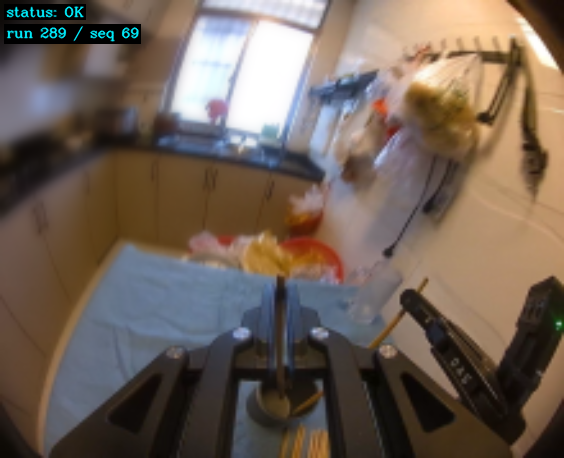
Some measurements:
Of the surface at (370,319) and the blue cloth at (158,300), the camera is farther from the surface at (370,319).
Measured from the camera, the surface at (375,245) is 76.4cm away.
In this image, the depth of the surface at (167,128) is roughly 132.4cm.
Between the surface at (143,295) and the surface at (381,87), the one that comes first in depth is the surface at (143,295).
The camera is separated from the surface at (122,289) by 34.9cm.
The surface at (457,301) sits 39.0cm from the camera.
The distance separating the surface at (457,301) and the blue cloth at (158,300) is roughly 68.3cm.
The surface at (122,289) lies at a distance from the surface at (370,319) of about 56.7cm.
